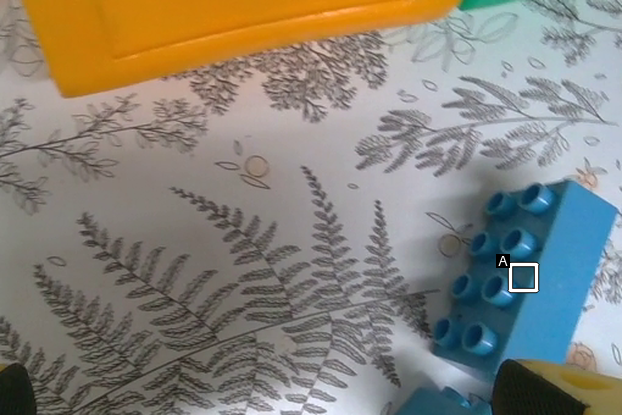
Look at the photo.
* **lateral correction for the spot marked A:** Right
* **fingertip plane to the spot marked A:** 5 cm
